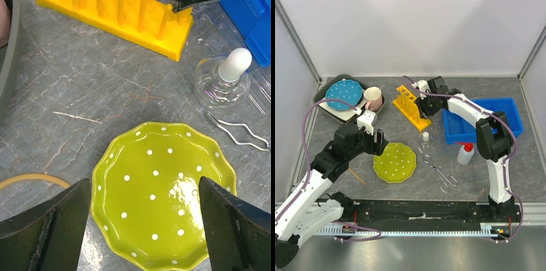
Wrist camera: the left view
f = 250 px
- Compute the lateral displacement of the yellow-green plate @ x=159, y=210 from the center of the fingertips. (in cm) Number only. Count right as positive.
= +1.8
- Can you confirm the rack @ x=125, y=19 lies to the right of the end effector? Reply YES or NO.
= NO.
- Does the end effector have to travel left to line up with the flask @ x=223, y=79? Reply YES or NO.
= NO.
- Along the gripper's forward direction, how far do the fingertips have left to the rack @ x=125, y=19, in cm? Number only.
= 31.5
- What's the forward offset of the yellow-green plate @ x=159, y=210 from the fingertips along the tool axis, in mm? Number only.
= 73
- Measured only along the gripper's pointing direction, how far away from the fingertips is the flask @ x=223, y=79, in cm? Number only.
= 19.5
